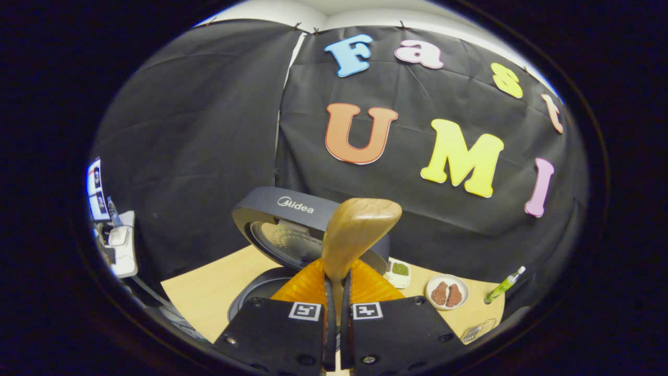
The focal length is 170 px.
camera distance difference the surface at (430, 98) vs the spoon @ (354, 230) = 44.5 cm
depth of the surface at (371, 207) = 8.4 cm
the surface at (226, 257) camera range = 42.8 cm
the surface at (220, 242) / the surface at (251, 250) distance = 63.1 cm
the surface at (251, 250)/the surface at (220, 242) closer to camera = The surface at (251, 250)
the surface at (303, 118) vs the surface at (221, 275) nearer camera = The surface at (221, 275)
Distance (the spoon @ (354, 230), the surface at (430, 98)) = 76.9 cm
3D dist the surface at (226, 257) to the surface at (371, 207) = 56.3 cm
